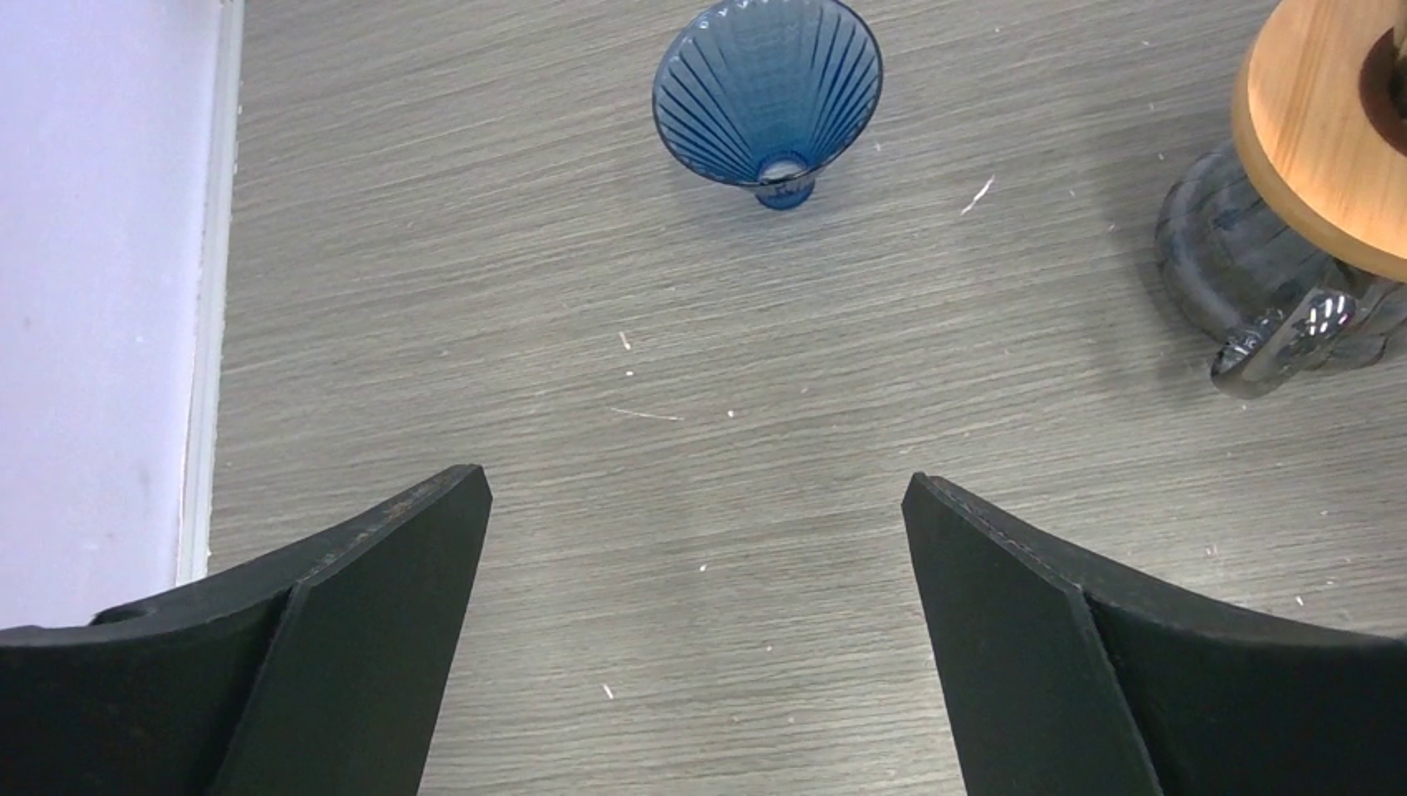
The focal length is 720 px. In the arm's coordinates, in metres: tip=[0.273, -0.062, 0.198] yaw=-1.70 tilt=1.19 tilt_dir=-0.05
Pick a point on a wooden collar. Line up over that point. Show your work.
Wooden collar: at (1328, 133)
Where the gripper would land: (776, 567)
Offset right in the image ≈ 0.183 m
Offset up in the image ≈ 0.116 m
Image right, in the arm's axes = (cos(yaw), sin(yaw)) = (cos(-1.70), sin(-1.70)) = (-0.129, -0.992)
Image up, in the arm's axes = (-sin(yaw), cos(yaw)) = (0.992, -0.129)
Move = offset right * image right + offset up * image up = 0.183 * (-0.129, -0.992) + 0.116 * (0.992, -0.129) = (0.091, -0.197) m
Target = tip + move = (0.273, -0.062) + (0.091, -0.197) = (0.364, -0.259) m
Length of the move = sqrt(0.091^2 + (-0.197)^2) = 0.217 m
Lined up already (within 0.02 m)? 0.217 >= 0.02, so no
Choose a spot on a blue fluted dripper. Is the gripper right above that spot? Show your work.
Blue fluted dripper: at (767, 92)
Where the gripper would land: (776, 567)
Offset right in the image ≈ 0.007 m
Offset up in the image ≈ 0.209 m
Image right, in the arm's axes = (cos(yaw), sin(yaw)) = (cos(-1.70), sin(-1.70)) = (-0.129, -0.992)
Image up, in the arm's axes = (-sin(yaw), cos(yaw)) = (0.992, -0.129)
Move = offset right * image right + offset up * image up = 0.007 * (-0.129, -0.992) + 0.209 * (0.992, -0.129) = (0.206, -0.034) m
Target = tip + move = (0.273, -0.062) + (0.206, -0.034) = (0.479, -0.096) m
Length of the move = sqrt(0.206^2 + (-0.034)^2) = 0.209 m
Lined up (within 0.02 m)? 0.209 >= 0.02, so no
